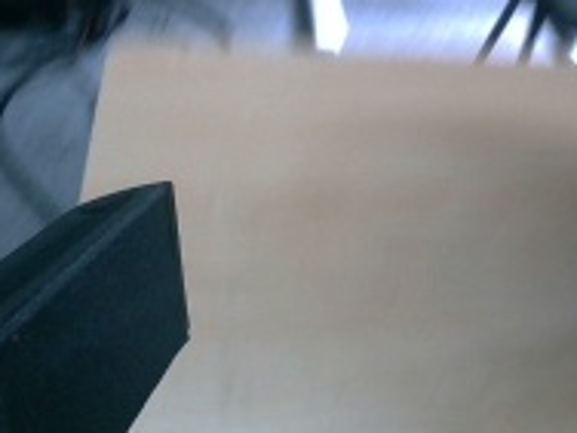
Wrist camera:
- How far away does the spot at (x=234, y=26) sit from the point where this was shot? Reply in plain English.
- The distance between the lens and the spot at (x=234, y=26) is 177.3 cm.
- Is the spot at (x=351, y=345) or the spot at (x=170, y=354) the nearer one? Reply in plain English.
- From the camera's viewpoint, the closer of the spot at (x=351, y=345) and the spot at (x=170, y=354) is the spot at (x=170, y=354).
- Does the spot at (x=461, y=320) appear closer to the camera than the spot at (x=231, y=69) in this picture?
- yes
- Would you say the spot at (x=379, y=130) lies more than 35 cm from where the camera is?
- yes
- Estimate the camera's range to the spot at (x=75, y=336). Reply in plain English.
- The estimated depth of the spot at (x=75, y=336) from the camera is 7.5 cm.
